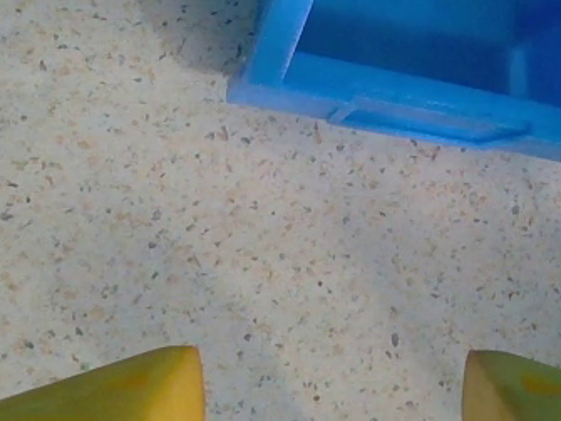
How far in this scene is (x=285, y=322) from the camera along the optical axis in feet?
0.89

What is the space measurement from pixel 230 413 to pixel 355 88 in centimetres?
13.4

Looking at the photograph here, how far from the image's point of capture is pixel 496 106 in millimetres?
238

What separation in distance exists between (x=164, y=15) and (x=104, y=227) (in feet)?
0.29

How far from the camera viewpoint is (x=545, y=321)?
30.4 cm

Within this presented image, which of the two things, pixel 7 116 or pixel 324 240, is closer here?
pixel 7 116

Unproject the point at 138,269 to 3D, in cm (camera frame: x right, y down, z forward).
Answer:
(-5.4, 2.2, 25.6)

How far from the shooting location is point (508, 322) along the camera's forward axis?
29.9cm

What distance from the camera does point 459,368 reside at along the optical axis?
29.0 centimetres

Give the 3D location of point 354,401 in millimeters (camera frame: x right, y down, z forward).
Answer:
(31, 78, 277)

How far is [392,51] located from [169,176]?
0.374 ft

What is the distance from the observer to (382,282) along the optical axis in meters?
0.28

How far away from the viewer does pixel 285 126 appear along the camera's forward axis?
275 millimetres

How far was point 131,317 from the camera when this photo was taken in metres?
0.25

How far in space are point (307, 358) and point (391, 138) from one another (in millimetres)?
101

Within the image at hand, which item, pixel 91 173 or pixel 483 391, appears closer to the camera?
pixel 483 391

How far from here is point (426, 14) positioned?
29.3 centimetres

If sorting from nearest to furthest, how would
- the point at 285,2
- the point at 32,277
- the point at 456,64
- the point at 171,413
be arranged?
1. the point at 171,413
2. the point at 285,2
3. the point at 32,277
4. the point at 456,64

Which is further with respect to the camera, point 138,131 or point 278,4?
point 138,131

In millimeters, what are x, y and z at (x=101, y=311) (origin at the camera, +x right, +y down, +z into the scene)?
(-66, 37, 252)

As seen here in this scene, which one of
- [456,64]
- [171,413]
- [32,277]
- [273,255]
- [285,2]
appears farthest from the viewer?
[456,64]

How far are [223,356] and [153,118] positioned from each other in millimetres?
97

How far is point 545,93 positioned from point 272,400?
0.577ft
